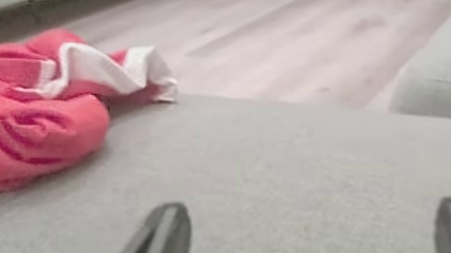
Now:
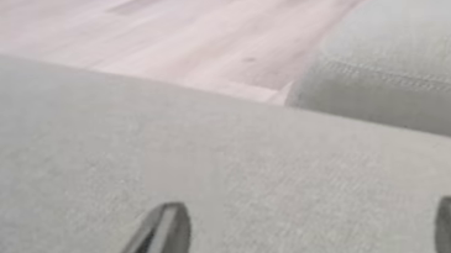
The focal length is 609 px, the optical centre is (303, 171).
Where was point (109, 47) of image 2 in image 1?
[193, 87]
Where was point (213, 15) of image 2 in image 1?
[282, 51]
